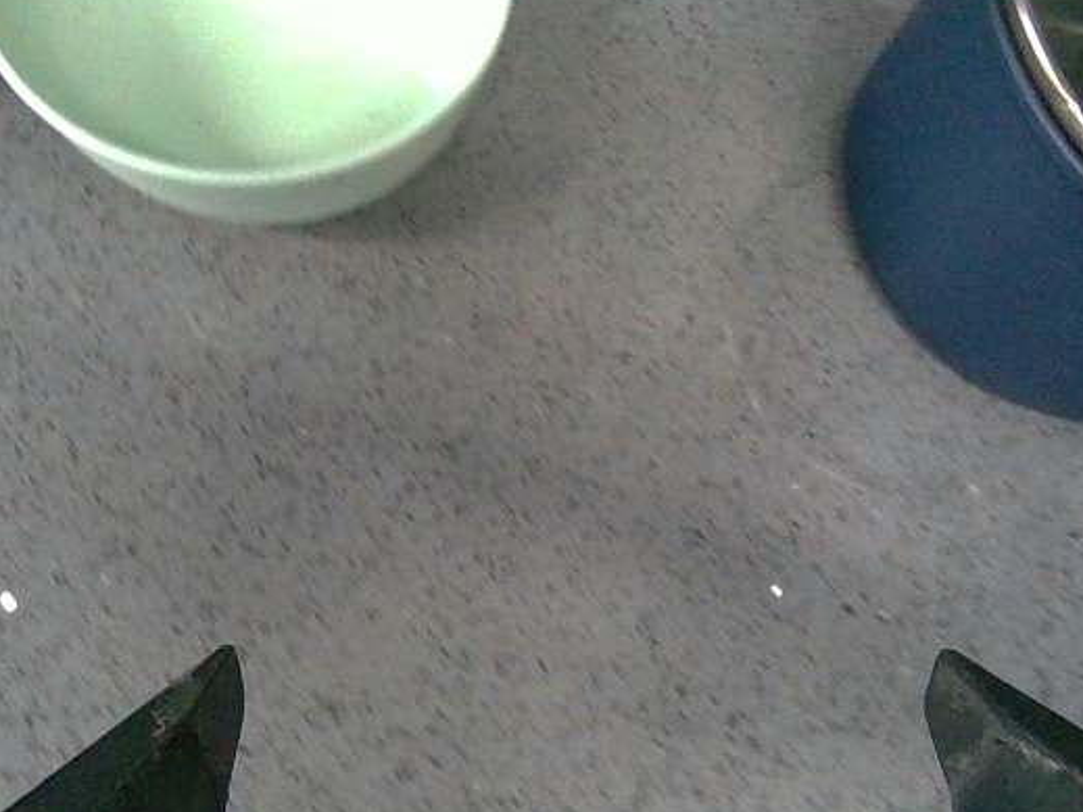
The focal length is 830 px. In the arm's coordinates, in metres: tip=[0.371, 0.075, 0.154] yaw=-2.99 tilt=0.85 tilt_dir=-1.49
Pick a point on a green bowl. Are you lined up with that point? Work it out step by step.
Green bowl: pixel (282, 97)
Where the gripper would land if lowered vertically: (485, 716)
Error right in the image ≈ -0.070 m
Error up in the image ≈ 0.189 m
Image right, in the arm's axes = (cos(yaw), sin(yaw)) = (cos(-2.99), sin(-2.99)) = (-0.989, -0.151)
Image up, in the arm's axes = (-sin(yaw), cos(yaw)) = (0.151, -0.989)
Move = error right × image right + error up × image up = -0.070 × (-0.989, -0.151) + 0.189 × (0.151, -0.989) = (0.098, -0.176) m
Target = tip + move = (0.371, 0.075) + (0.098, -0.176) = (0.469, -0.101) m
Length of the move = √(0.098² + (-0.176)²) = 0.201 m
Lined up (within 0.02 m)? 0.201 ≥ 0.02, so no
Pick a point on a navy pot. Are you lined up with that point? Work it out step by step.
Navy pot: pixel (1006, 253)
Where the gripper would land if lowered vertically: (485, 716)
Error right in the image ≈ 0.131 m
Error up in the image ≈ 0.119 m
Image right, in the arm's axes = (cos(yaw), sin(yaw)) = (cos(-2.99), sin(-2.99)) = (-0.989, -0.151)
Image up, in the arm's axes = (-sin(yaw), cos(yaw)) = (0.151, -0.989)
Move = error right × image right + error up × image up = 0.131 × (-0.989, -0.151) + 0.119 × (0.151, -0.989) = (-0.112, -0.137) m
Target = tip + move = (0.371, 0.075) + (-0.112, -0.137) = (0.259, -0.062) m
Length of the move = √((-0.112)² + (-0.137)²) = 0.177 m
Lined up (within 0.02 m)? 0.177 ≥ 0.02, so no
